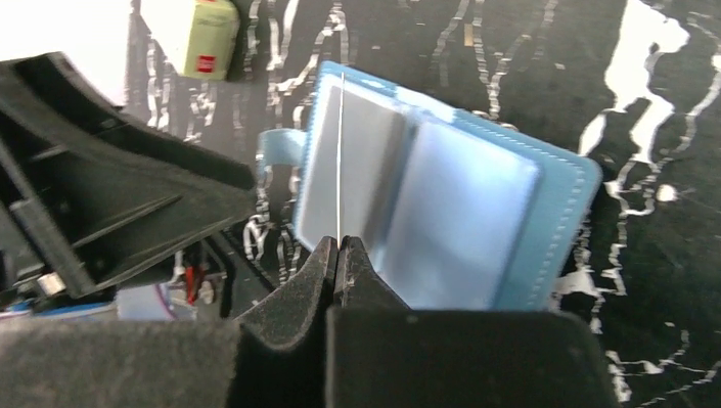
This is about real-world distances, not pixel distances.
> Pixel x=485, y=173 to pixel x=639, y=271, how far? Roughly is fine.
roughly 0.05 m
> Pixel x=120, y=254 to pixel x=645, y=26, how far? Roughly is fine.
roughly 0.22 m
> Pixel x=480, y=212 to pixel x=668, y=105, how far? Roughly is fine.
roughly 0.06 m
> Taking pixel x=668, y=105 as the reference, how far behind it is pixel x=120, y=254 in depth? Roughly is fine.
Pixel x=120, y=254 sits 0.08 m further back.
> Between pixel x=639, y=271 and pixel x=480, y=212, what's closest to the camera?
Pixel x=639, y=271 is closest.
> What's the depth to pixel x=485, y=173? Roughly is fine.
Maybe 0.15 m.
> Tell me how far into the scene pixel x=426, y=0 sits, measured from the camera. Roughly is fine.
About 0.18 m.
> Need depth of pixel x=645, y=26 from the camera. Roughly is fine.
Its depth is about 0.12 m.
